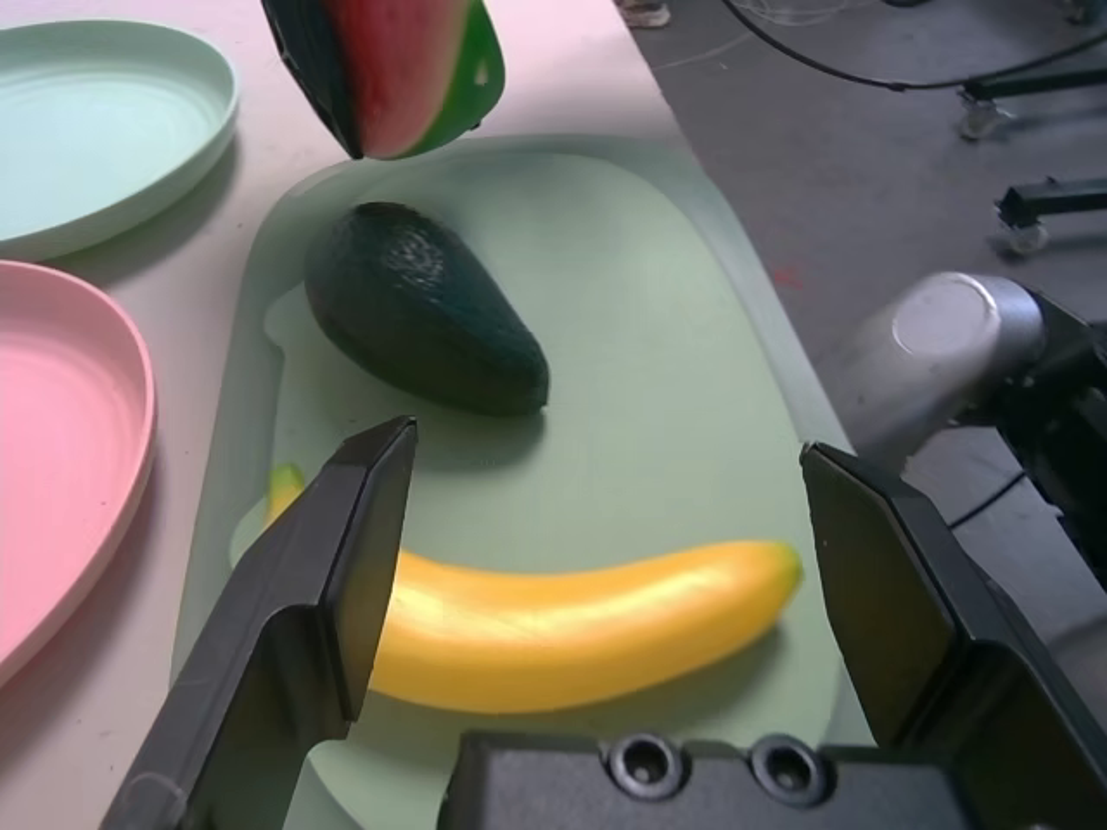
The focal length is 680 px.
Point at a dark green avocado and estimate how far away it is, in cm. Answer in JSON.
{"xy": [402, 294], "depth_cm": 21.8}
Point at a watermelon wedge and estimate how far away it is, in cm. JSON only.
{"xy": [398, 76], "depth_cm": 25.6}
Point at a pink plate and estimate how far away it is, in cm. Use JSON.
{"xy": [75, 358], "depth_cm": 25.8}
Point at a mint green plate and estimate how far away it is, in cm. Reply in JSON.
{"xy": [116, 108], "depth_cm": 36.6}
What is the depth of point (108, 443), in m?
0.235
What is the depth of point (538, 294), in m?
0.284
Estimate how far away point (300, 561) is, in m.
0.083
